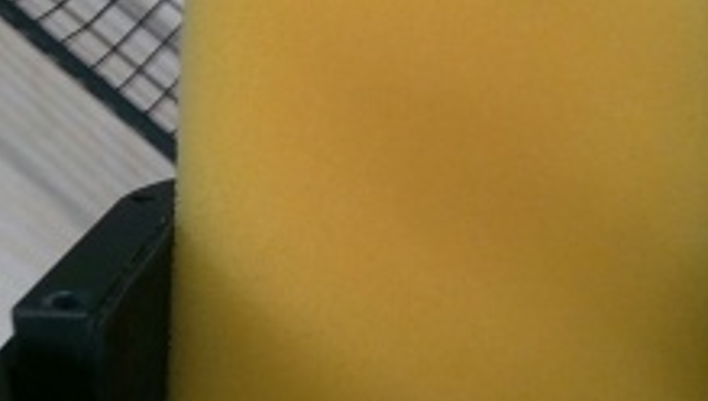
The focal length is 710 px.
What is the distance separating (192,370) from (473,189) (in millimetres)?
37

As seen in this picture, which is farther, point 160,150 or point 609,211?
point 160,150

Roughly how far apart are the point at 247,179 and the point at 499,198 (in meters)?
0.028

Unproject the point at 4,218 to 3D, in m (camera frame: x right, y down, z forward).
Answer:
(-0.112, 0.006, 0.229)

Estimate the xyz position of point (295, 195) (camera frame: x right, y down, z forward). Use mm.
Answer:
(-6, -1, 79)

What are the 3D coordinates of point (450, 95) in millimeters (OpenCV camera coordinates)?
(11, -12, 79)

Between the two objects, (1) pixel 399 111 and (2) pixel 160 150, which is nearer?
(1) pixel 399 111

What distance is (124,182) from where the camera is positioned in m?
0.231

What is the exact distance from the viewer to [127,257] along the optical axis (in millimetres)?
75

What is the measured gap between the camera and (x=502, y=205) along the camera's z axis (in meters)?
0.078

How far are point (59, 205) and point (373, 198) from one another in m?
0.180

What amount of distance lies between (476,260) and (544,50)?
25mm

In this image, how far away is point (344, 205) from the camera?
0.079 metres

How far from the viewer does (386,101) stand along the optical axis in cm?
7.9

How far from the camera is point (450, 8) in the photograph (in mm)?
79

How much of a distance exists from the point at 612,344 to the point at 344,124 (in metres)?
0.038

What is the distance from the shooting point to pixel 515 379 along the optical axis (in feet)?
0.254

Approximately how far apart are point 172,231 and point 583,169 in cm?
4.7

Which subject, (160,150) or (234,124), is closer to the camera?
(234,124)

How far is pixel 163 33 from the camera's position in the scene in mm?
244

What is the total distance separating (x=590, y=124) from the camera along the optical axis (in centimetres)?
7.9
